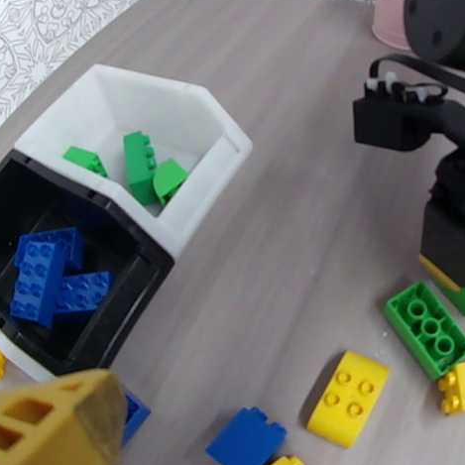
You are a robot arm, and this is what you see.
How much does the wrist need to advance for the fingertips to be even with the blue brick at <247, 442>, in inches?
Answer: 2.6 inches forward.
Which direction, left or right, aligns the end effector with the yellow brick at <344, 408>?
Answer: Hmm, right.
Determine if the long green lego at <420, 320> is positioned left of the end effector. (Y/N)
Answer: N
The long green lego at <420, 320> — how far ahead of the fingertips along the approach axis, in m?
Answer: It's 0.143 metres.
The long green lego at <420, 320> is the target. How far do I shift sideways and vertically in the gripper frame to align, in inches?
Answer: It's 3.4 inches right and 4.4 inches down in the gripper's frame.
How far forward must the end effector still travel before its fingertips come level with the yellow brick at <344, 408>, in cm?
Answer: 9.0 centimetres ahead.
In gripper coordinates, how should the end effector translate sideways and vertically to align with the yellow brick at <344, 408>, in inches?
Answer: To line the gripper up with the yellow brick at <344, 408> in its own frame, it should move 1.2 inches right and 5.4 inches down.
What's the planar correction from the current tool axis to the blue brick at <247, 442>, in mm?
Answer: The in-plane displacement from the gripper axis to the blue brick at <247, 442> amounts to 29 millimetres left and 137 millimetres down.
